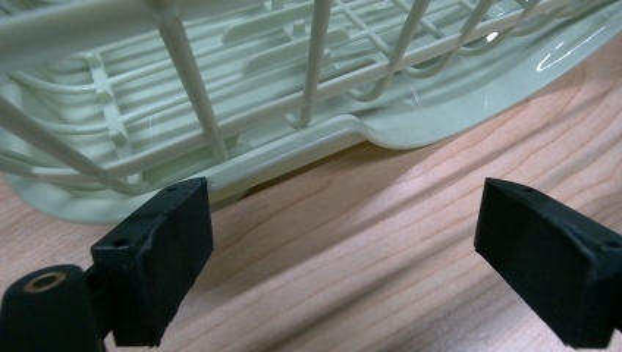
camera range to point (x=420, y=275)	13.3 cm.
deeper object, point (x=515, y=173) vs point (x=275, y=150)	Point (x=515, y=173).
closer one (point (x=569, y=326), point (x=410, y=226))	Point (x=569, y=326).
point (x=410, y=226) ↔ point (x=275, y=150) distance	7.7 cm.
